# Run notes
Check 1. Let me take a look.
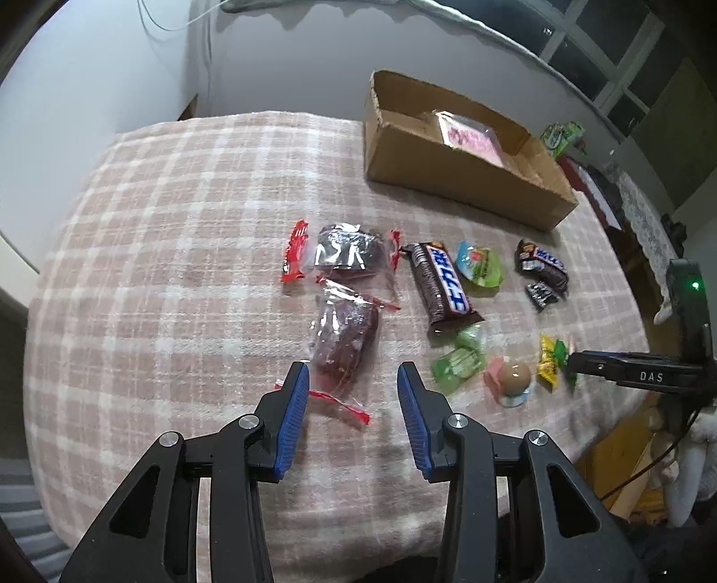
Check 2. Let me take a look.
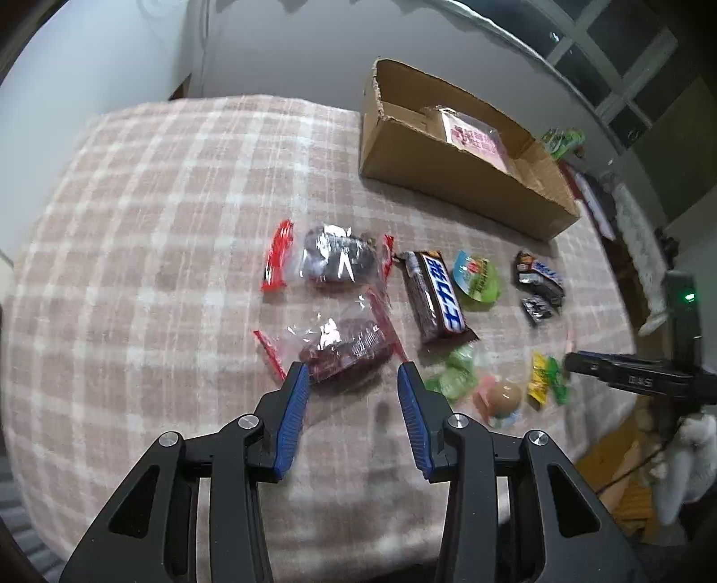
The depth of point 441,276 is 180 millimetres.
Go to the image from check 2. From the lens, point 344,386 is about 152 millimetres away.
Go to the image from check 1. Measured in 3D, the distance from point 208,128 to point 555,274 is 405 millimetres.
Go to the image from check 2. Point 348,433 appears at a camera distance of 142 millimetres.
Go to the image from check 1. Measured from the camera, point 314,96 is 582 millimetres away.
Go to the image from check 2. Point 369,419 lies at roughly 149 millimetres from the camera.
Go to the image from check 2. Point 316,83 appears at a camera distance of 541 millimetres.
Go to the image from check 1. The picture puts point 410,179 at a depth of 235 millimetres.
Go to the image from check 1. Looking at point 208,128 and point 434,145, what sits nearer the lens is point 434,145.
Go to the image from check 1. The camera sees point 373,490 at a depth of 135 millimetres.
